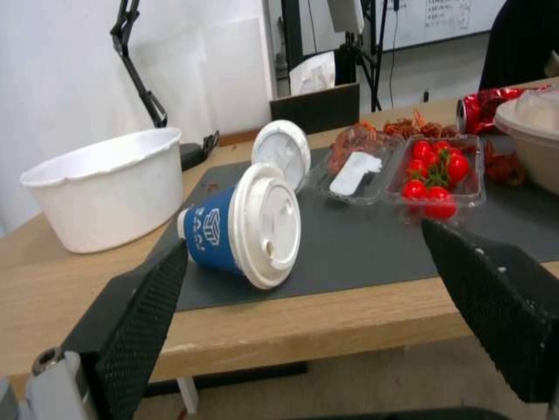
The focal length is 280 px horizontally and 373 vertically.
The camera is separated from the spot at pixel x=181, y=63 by 80.1cm.
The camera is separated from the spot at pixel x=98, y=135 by 85.1cm.
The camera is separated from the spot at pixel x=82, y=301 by 32.6cm.
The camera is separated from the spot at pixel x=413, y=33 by 238.8cm.
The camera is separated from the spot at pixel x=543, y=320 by 6.5cm.
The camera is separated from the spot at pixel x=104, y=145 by 55.0cm.
